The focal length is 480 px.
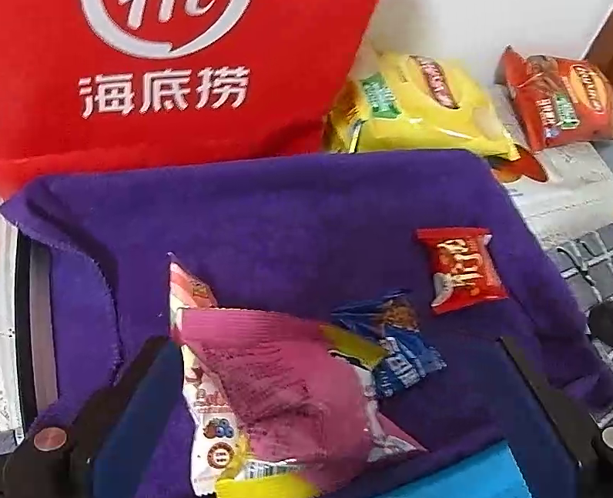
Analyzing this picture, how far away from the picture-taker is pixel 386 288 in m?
0.307

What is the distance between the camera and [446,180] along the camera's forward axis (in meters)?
0.353

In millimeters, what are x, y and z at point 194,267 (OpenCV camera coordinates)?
(-68, 12, 284)

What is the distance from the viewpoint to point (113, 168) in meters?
0.272

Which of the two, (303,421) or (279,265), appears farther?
(279,265)

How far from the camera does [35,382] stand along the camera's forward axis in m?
0.207

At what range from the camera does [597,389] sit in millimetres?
272

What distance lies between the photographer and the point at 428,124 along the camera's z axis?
362mm

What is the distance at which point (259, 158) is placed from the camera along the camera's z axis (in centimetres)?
30.8

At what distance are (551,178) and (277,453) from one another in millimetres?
392

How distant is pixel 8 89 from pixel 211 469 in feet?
0.706

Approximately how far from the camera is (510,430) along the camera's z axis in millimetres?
92

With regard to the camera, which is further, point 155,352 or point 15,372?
point 15,372

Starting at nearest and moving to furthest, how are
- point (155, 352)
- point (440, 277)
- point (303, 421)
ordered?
point (155, 352)
point (303, 421)
point (440, 277)

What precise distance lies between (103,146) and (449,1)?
349mm

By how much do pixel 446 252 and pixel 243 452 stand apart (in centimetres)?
19.1

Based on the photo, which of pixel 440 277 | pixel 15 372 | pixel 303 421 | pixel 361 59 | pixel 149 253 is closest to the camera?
pixel 303 421

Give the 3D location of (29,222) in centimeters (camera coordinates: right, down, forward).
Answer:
(-15.4, -1.2, 23.2)

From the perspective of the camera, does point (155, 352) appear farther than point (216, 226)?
No

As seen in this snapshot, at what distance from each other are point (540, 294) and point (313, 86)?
208mm

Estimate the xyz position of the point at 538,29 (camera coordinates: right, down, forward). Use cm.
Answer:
(27.7, -26.1, 47.5)

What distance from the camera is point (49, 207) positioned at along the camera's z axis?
0.812 feet

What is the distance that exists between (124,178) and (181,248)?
5.6cm
